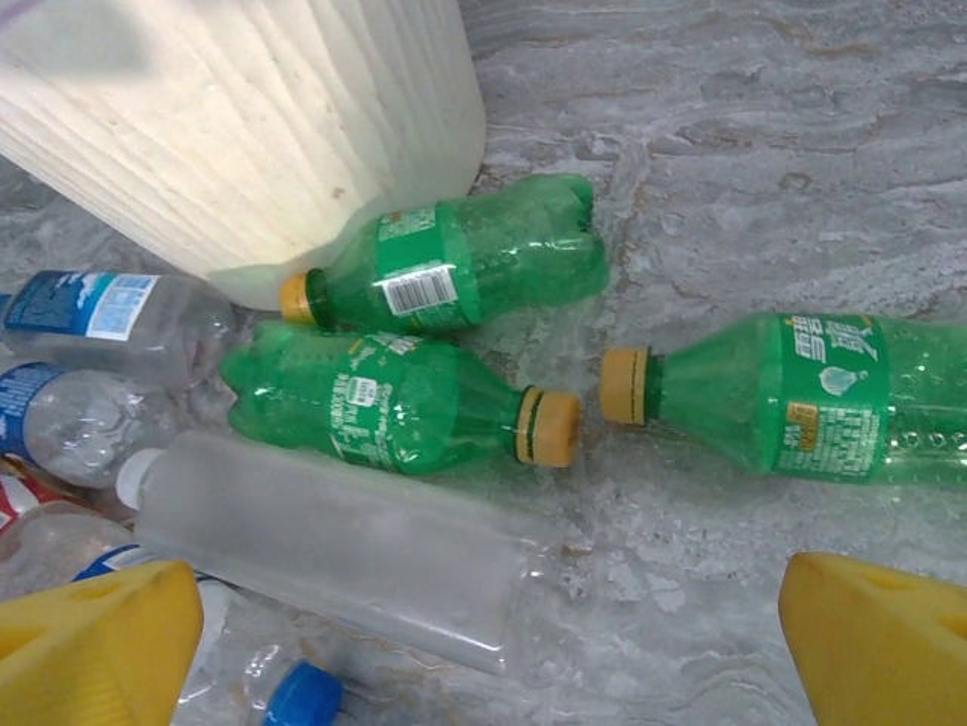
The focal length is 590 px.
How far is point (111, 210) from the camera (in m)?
0.26
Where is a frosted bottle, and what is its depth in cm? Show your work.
Location: (425, 566)
Endpoints: (308, 609), (352, 466)
Size in pixels = √((352 − 308)² + (609 − 466)²) = 150 px
Physical size ≈ 5.5 cm
Depth = focal length × physical size ÷ size in pixels = 590 × 5.5 ÷ 150 = 21.6 cm
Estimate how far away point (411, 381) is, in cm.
23.2
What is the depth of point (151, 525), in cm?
24.4
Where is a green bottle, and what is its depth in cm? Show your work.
Location: (390, 401)
Endpoints: (387, 467), (410, 338)
Size in pixels = √((410 − 387)² + (467 − 338)²) = 131 px
Physical size ≈ 5.4 cm
Depth = focal length × physical size ÷ size in pixels = 590 × 5.4 ÷ 131 = 24.3 cm
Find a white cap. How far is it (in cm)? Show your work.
Location: (136, 468)
Endpoints: (123, 503), (146, 449)
Size in pixels = √((146 − 123)² + (503 − 449)²) = 59 px
Physical size ≈ 2.6 cm
Depth = focal length × physical size ÷ size in pixels = 590 × 2.6 ÷ 59 = 26.0 cm
